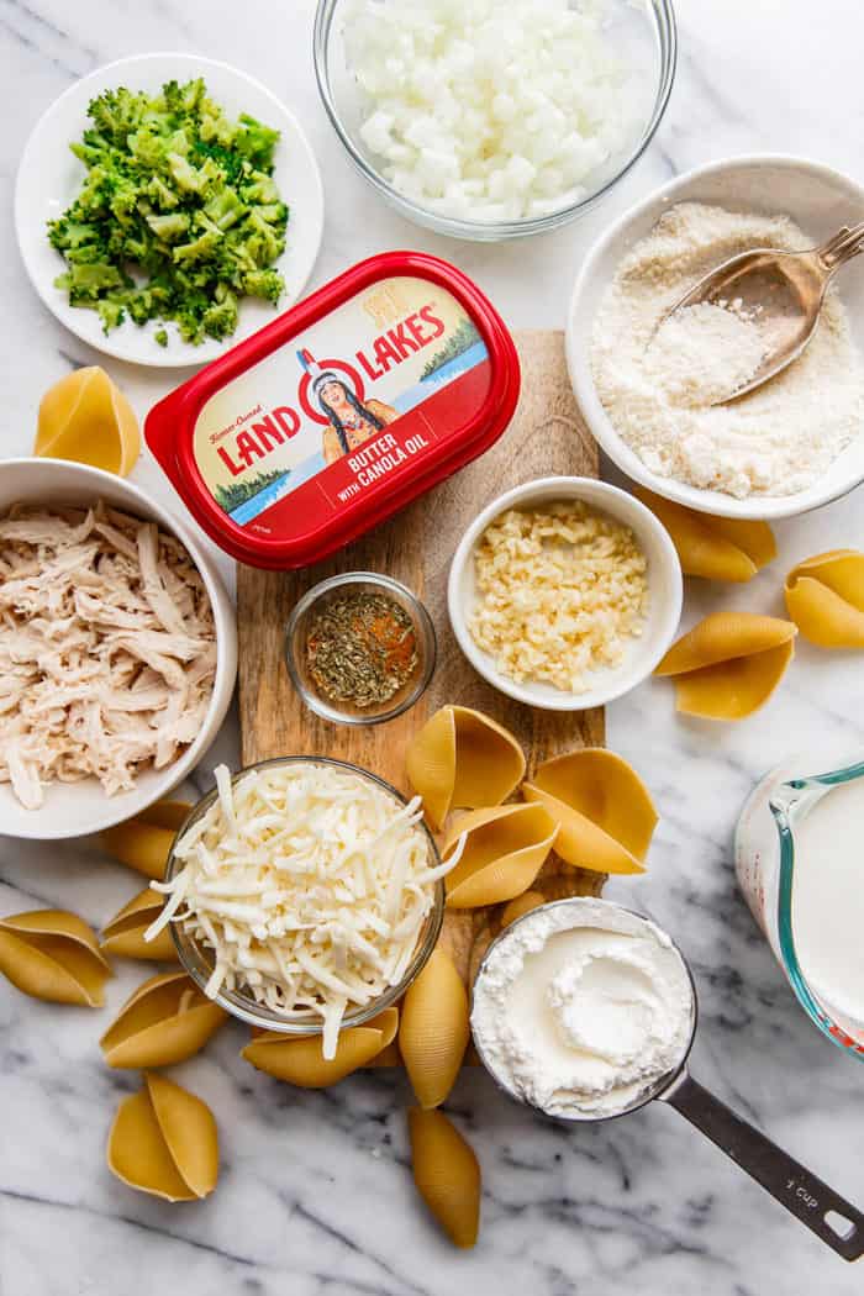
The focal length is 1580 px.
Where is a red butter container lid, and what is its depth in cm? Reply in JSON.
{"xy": [338, 410], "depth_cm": 59.4}
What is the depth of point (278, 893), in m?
0.561
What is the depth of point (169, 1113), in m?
0.635
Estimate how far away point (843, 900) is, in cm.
58.9
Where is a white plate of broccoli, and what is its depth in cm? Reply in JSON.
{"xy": [168, 207], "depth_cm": 63.0}
